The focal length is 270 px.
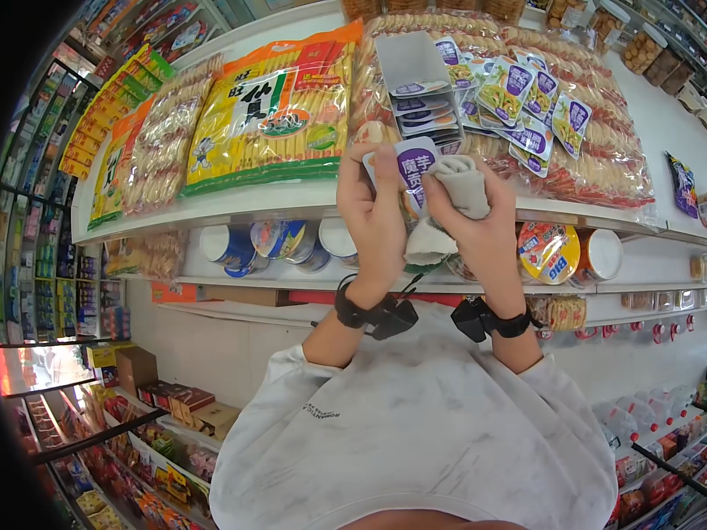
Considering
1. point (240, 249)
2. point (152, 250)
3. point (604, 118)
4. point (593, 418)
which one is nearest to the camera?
point (593, 418)

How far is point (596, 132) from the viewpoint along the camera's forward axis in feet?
0.94

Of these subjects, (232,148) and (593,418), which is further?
(232,148)

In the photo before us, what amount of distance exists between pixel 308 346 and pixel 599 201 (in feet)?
1.69

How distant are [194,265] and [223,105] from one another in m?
0.59

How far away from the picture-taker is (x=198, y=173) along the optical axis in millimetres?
476

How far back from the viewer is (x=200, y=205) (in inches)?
18.50

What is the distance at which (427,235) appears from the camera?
22.6 cm

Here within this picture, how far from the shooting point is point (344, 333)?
355mm

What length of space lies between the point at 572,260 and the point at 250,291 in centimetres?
96.2

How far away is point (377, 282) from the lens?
0.875 ft

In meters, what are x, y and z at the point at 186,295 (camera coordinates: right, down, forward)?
(-0.783, 0.132, 1.079)

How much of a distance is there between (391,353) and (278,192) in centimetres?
31.9

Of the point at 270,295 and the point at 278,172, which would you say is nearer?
the point at 278,172

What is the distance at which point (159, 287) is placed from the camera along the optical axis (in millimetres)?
1126

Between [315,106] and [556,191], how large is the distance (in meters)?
0.44

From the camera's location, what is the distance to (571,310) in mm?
793

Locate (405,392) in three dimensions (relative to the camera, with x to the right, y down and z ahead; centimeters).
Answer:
(5.5, 14.3, 27.7)

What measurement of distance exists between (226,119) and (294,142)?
197 millimetres

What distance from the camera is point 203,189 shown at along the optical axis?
0.47m

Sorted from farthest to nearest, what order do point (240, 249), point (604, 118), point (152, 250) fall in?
1. point (152, 250)
2. point (240, 249)
3. point (604, 118)

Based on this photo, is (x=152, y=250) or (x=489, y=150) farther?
(x=152, y=250)

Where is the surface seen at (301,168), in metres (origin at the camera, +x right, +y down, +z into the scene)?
(-0.091, -0.160, 0.431)
